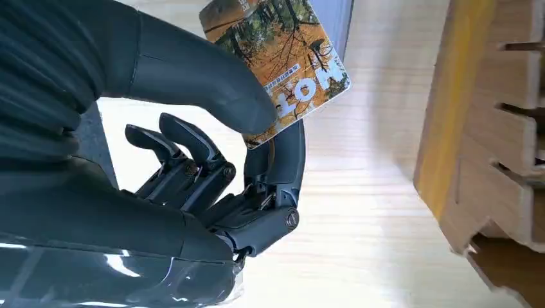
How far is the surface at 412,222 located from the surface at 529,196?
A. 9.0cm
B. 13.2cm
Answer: B.
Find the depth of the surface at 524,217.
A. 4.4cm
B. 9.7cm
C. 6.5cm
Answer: B.
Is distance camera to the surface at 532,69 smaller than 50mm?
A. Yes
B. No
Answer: B.
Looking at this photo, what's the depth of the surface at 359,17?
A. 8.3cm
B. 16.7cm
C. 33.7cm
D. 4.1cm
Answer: B.
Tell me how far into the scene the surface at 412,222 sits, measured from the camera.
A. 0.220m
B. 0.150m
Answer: A.
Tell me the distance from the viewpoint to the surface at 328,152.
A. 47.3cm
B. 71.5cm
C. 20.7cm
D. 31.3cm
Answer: C.
